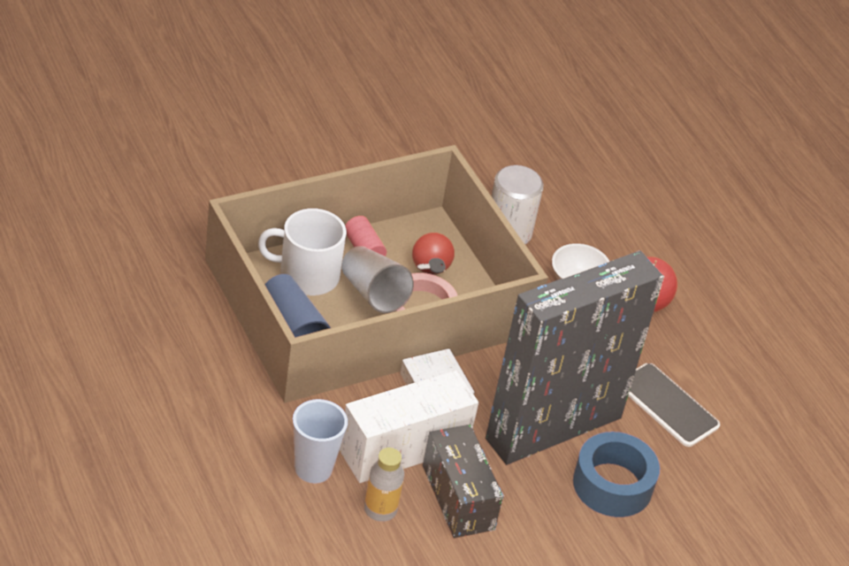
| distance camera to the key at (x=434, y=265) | 2.91 metres. |
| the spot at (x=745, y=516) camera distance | 2.71 metres. |
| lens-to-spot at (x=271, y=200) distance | 2.89 metres. |
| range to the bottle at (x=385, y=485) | 2.57 metres. |
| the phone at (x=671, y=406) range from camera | 2.83 metres. |
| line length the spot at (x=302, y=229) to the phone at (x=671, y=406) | 0.60 metres. |
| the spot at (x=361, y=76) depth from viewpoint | 3.28 metres. |
